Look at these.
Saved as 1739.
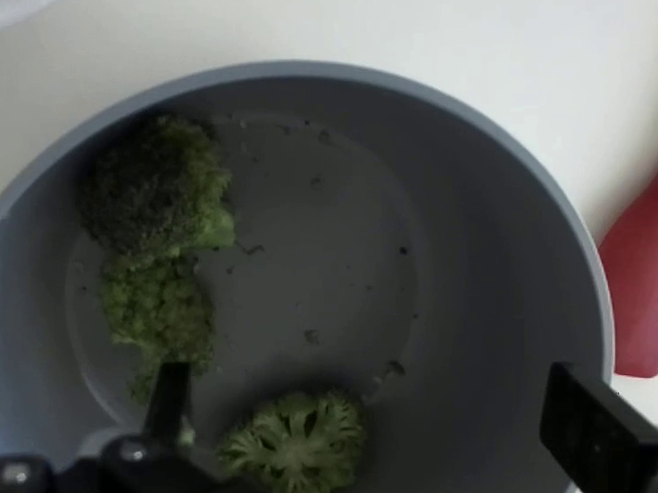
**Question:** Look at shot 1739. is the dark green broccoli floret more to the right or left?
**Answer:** left

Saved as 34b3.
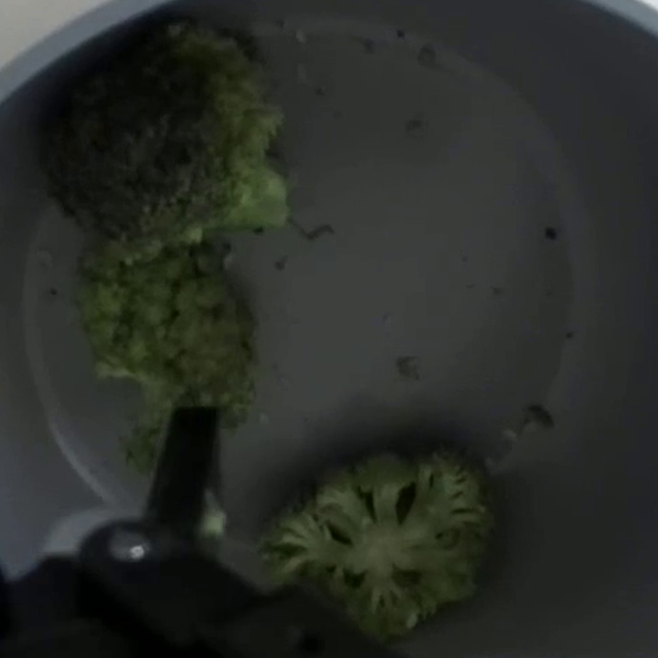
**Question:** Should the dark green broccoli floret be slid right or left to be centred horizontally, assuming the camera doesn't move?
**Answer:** right

